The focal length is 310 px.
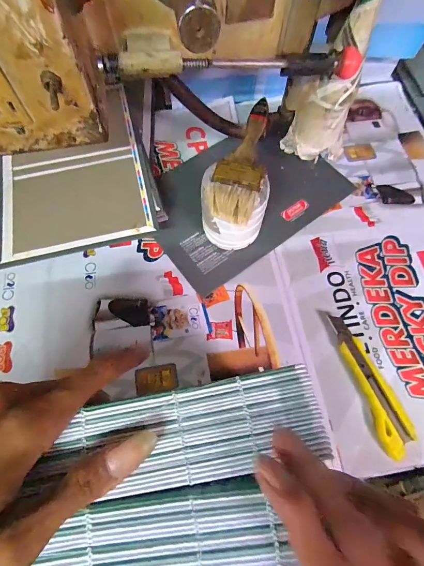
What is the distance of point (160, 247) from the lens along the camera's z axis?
46.2 centimetres

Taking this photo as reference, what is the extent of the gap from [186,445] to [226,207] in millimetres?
260

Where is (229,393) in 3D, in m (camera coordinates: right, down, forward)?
(0.010, 0.064, 0.181)

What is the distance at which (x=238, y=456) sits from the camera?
167 mm

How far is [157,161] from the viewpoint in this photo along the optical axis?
52.4cm

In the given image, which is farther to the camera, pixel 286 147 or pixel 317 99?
pixel 286 147

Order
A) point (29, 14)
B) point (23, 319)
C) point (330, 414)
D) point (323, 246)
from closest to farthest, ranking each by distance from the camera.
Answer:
point (29, 14) < point (330, 414) < point (23, 319) < point (323, 246)

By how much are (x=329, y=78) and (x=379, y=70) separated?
0.993ft

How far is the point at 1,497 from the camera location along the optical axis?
136 millimetres

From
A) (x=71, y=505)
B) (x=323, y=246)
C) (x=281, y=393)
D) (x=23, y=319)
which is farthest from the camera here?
(x=323, y=246)

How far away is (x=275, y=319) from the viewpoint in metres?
0.420

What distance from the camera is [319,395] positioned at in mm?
385

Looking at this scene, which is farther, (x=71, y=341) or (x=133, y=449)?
(x=71, y=341)

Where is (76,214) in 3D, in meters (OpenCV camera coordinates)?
(-0.226, -0.114, 0.518)

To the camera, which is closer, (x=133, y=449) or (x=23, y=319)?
(x=133, y=449)

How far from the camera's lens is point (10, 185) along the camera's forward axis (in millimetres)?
456

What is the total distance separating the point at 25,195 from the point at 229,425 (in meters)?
0.465

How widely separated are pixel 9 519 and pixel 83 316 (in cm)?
30.5

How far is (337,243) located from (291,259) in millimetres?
76

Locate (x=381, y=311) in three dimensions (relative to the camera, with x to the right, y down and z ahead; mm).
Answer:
(234, 40, 428)

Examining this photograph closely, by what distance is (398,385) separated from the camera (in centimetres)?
38.9

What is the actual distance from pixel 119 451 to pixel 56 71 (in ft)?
0.880

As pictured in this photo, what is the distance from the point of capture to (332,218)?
0.483 metres
